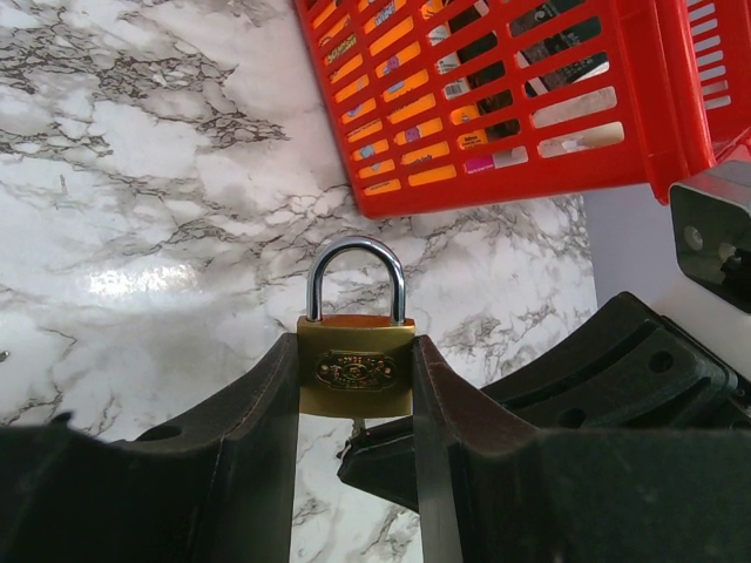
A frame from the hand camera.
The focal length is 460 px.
Query: Jaw opening for the brass padlock at x=356, y=357?
Result: approx. 3.6 cm
Query: I'm curious how long the brass padlock at x=356, y=357 is.
Result: approx. 5.8 cm
Query: From the camera's point of view, is the brass padlock at x=356, y=357 or the red basket at x=434, y=137 farther away?
Result: the red basket
